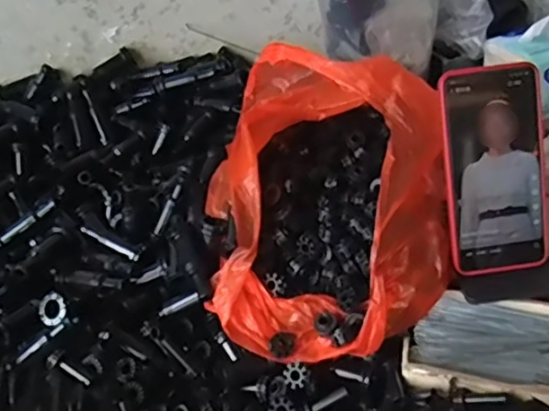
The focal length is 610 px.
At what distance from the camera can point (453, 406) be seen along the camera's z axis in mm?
443

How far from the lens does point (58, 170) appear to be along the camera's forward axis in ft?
1.994

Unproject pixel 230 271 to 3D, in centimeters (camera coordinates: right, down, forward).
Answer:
(-3.4, 5.2, 47.9)

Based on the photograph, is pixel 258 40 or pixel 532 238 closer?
pixel 532 238

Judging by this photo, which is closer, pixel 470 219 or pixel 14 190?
pixel 470 219

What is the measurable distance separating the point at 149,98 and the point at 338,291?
33.6 centimetres

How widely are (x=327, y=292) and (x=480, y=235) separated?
0.432 ft

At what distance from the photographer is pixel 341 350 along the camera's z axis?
451 mm

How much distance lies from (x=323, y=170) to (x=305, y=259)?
0.317ft

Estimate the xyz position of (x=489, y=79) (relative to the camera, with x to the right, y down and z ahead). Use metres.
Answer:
(0.164, -0.097, 0.454)

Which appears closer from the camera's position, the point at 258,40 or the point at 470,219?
the point at 470,219

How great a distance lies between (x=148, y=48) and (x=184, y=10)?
6.1 centimetres

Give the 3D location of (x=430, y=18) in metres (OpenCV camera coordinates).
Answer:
(0.174, -0.209, 0.666)

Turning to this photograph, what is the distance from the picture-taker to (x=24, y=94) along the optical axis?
26.20 inches

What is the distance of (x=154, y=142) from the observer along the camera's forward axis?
656 millimetres

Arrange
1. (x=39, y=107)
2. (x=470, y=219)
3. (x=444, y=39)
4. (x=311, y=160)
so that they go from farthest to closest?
1. (x=444, y=39)
2. (x=39, y=107)
3. (x=311, y=160)
4. (x=470, y=219)

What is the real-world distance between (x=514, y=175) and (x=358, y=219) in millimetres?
130

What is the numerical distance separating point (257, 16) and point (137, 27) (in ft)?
0.472

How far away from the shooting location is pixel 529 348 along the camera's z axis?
47.1cm

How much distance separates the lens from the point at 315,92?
22.52 inches

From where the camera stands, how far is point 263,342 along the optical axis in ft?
1.537

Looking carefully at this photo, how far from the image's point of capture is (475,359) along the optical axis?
473mm

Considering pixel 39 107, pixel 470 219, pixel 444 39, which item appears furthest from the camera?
pixel 444 39
